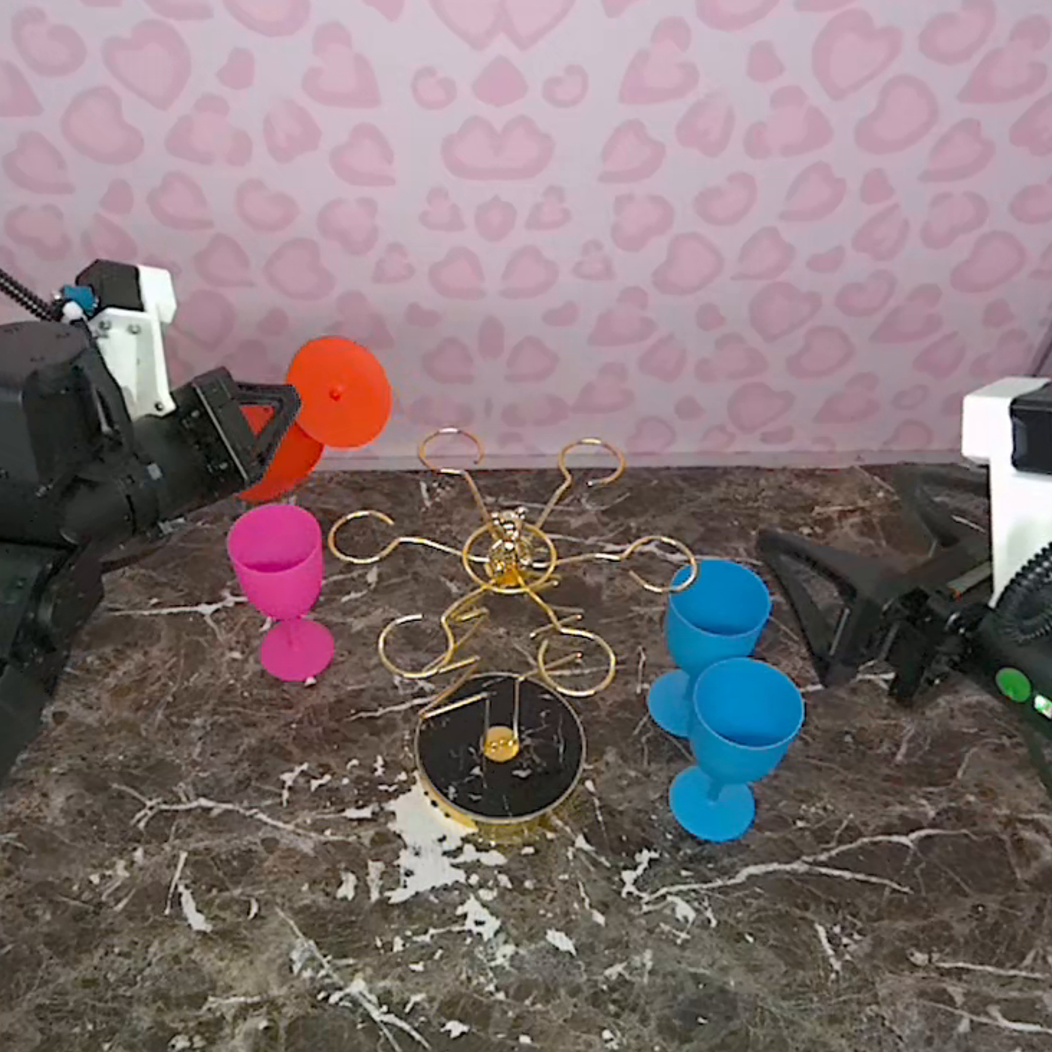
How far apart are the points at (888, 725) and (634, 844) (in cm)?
28.0
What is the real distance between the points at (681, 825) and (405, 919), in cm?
25.6
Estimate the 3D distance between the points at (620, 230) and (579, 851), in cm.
58.8
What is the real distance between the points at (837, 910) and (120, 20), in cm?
95.3
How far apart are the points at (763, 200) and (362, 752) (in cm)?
64.4
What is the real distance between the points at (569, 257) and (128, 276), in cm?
56.8
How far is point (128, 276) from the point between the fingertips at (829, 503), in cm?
40.0
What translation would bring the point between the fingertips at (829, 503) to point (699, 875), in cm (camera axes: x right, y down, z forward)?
2.7, 30.0, 38.0
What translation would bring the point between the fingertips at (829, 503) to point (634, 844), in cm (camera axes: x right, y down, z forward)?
-2.5, 27.8, 39.8
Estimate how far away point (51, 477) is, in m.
0.514
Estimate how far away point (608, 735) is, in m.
1.005
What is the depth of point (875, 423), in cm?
122.8
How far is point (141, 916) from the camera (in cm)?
90.3
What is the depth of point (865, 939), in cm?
88.6
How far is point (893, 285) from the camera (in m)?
1.103
